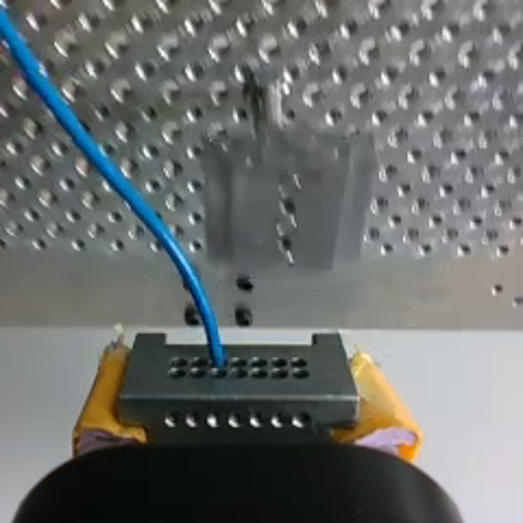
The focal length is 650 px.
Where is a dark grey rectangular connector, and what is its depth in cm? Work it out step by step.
Pixel: (280, 397)
Opposite edges: (123, 387), (354, 387)
Span in pixels = 354 - 123 = 231 px
Actual span ≈ 4.3 cm
Distance = focal length · actual span / span in pixels = 650 · 4.3 / 231 = 12.1 cm
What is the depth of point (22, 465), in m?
0.40
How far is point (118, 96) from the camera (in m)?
0.28
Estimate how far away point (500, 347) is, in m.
0.41
